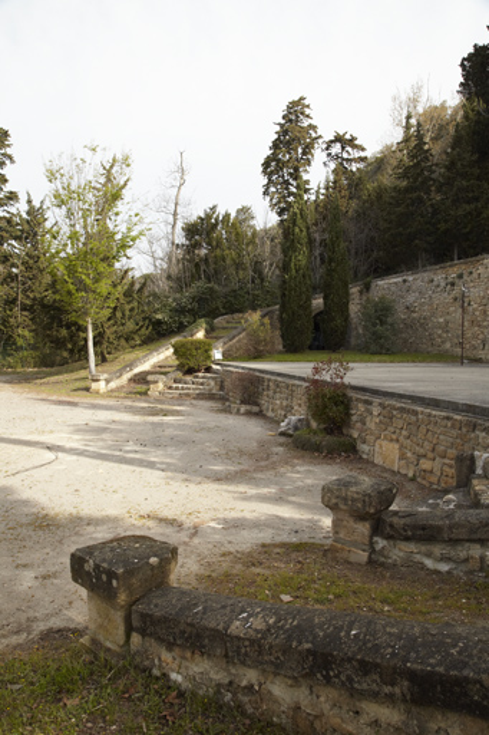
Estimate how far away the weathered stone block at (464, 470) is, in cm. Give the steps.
Endpoints: (464, 453), (465, 487)
True size ≈ 34.6 cm
Size in pixels = √((465 − 464)² + (487 − 453)²) = 34 px
Focal length ≈ 500 px
Distance = focal length × true size / size in pixels = 500 × 34.6 / 34 = 508.8 cm
